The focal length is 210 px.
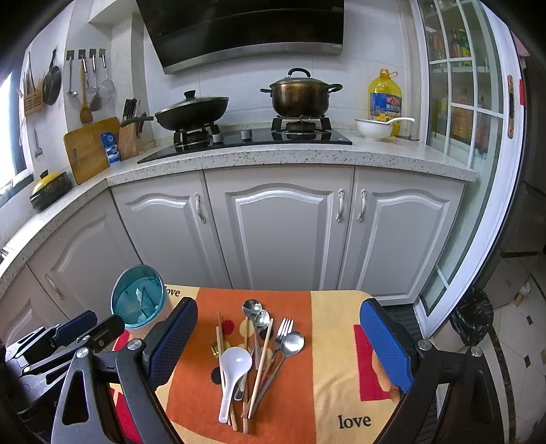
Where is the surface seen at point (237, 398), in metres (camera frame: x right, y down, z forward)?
(-0.060, 0.251, 0.268)

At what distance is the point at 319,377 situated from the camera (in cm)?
30.1

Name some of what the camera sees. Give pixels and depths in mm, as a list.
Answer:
- orange-and-cream towel (336,345): 349 mm
- white plastic soup spoon (234,372): 303 mm

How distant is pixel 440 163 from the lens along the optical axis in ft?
1.498

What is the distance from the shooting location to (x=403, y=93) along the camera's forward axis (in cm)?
72.1

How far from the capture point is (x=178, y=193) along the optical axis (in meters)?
0.638

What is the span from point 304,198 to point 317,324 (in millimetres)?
367

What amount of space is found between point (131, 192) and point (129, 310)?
52.7cm

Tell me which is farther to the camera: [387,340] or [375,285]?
[375,285]

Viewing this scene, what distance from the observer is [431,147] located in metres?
0.679

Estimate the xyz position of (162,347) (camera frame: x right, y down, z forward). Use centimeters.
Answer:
(-4.8, 4.5, 7.2)

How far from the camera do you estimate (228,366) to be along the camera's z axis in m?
0.310

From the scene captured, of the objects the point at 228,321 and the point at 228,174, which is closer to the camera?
the point at 228,321

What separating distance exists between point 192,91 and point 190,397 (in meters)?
0.998

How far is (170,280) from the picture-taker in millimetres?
932

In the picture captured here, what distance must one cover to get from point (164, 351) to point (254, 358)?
1.017ft

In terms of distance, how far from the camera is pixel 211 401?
270 millimetres
